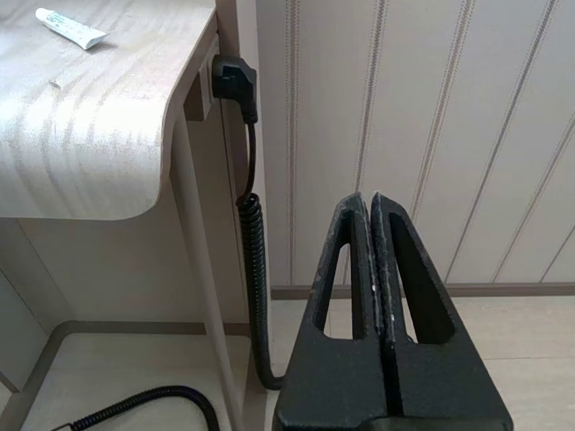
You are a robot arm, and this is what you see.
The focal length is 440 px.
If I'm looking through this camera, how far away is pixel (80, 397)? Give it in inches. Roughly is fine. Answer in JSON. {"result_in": 38}
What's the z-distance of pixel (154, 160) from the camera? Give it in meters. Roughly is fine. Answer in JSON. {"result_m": 0.25}
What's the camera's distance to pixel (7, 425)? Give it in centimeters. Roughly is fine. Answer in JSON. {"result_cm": 92}
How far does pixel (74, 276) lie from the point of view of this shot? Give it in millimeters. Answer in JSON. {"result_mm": 926}
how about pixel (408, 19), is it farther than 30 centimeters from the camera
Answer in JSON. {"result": true}
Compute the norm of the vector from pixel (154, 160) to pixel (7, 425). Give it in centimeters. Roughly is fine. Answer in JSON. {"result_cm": 95}
